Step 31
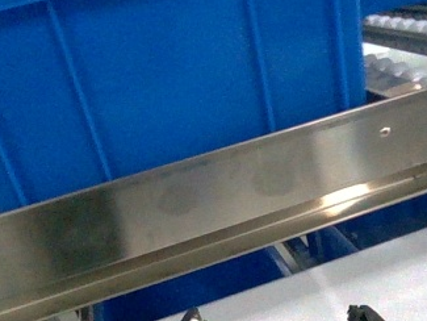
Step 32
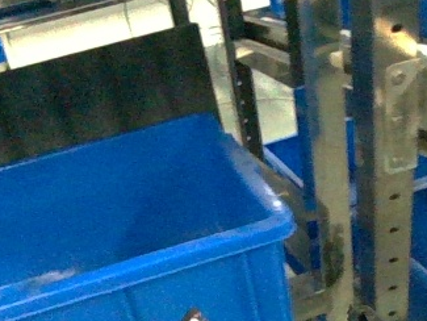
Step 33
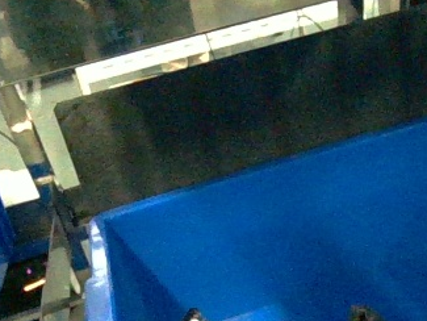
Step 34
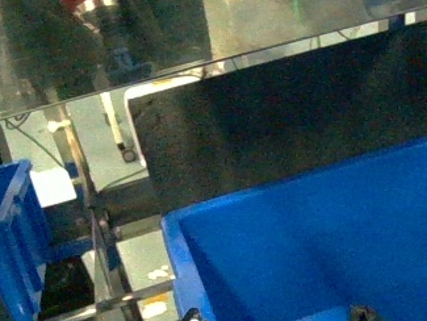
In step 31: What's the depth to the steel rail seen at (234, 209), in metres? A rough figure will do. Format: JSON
{"answer_m": 0.42}
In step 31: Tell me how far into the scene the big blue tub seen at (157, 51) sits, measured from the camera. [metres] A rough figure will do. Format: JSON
{"answer_m": 0.38}
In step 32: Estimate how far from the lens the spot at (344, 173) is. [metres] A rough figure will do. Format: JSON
{"answer_m": 0.52}
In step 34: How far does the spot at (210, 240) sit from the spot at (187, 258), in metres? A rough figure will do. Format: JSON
{"answer_m": 0.09}
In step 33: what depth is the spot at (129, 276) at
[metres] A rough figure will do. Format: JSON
{"answer_m": 0.50}
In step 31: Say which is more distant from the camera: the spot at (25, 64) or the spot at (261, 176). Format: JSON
{"answer": "spot at (261, 176)"}
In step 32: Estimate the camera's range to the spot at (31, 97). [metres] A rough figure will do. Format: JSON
{"answer_m": 0.67}
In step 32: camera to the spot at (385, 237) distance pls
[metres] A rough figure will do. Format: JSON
{"answer_m": 0.62}
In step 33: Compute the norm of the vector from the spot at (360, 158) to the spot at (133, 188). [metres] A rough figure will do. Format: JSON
{"answer_m": 0.23}
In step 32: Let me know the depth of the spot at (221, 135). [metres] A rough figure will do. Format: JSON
{"answer_m": 0.61}
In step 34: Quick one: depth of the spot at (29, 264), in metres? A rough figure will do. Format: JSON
{"answer_m": 0.77}
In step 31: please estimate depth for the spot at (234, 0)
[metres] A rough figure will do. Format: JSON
{"answer_m": 0.38}
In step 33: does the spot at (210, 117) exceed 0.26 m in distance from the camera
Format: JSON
{"answer": true}
